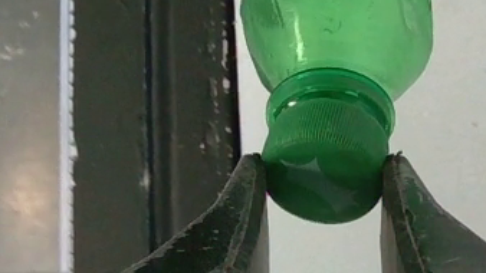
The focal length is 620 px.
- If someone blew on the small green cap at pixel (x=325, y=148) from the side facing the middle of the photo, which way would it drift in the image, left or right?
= right
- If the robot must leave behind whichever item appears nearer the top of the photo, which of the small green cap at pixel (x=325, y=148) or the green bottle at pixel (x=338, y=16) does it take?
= the small green cap
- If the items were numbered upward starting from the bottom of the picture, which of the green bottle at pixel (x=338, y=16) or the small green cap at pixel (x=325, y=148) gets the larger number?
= the green bottle
